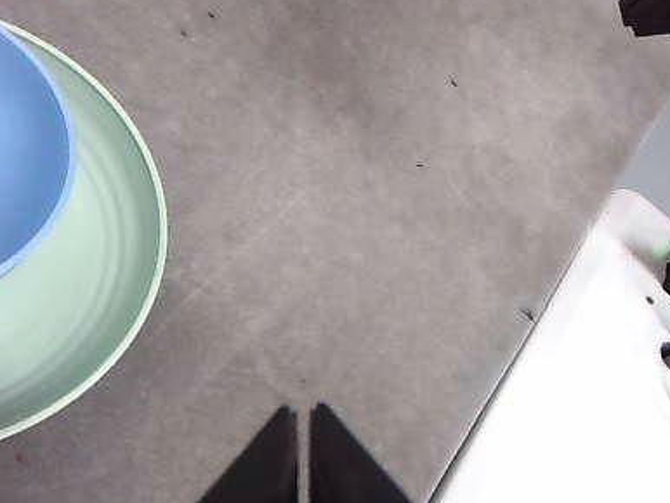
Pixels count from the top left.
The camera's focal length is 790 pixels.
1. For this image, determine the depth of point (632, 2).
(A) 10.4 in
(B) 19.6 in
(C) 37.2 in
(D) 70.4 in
(A)
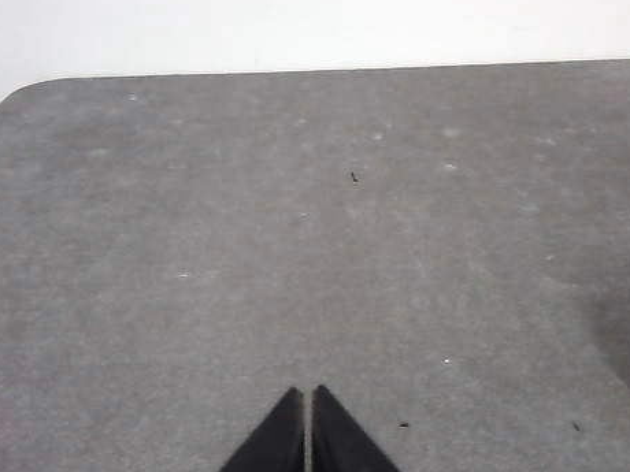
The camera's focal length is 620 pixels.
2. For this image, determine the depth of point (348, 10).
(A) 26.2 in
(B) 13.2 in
(A)
